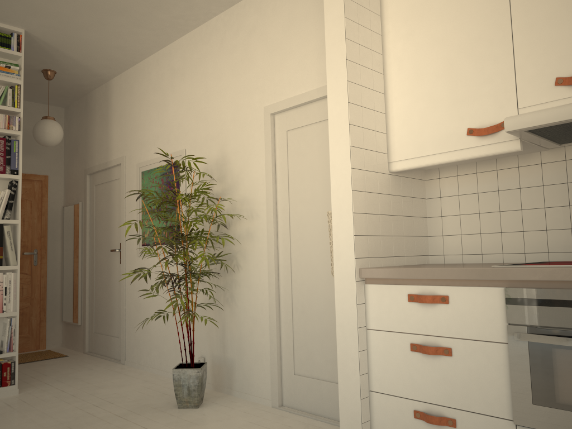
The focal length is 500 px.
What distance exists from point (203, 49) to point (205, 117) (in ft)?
1.87

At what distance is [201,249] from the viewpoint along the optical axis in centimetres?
393

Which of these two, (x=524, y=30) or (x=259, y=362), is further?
(x=259, y=362)

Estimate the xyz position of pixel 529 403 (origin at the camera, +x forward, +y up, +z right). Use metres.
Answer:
(1.61, -0.63, 0.79)

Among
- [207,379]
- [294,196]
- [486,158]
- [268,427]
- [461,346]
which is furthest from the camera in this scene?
[207,379]

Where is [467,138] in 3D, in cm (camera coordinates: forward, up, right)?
(204, 30, 75)

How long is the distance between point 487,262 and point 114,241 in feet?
12.8

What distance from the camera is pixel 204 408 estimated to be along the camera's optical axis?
10.8ft

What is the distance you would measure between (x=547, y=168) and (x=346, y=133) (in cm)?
88

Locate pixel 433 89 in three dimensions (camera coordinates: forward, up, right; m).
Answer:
(2.17, 0.53, 0.64)

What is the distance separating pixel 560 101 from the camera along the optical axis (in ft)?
5.91

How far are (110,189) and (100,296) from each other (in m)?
1.14

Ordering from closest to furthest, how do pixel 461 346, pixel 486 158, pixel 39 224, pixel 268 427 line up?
pixel 461 346 → pixel 486 158 → pixel 268 427 → pixel 39 224

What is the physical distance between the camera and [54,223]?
19.5 feet

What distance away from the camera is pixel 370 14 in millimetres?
2325

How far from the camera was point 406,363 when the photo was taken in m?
1.95

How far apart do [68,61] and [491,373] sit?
179 inches

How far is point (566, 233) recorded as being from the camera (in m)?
2.07

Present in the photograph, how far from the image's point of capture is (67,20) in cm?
392

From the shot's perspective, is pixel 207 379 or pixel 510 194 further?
pixel 207 379

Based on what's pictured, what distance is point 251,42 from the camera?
11.8 ft

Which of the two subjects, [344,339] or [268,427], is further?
[268,427]

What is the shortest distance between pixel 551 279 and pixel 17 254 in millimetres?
3752
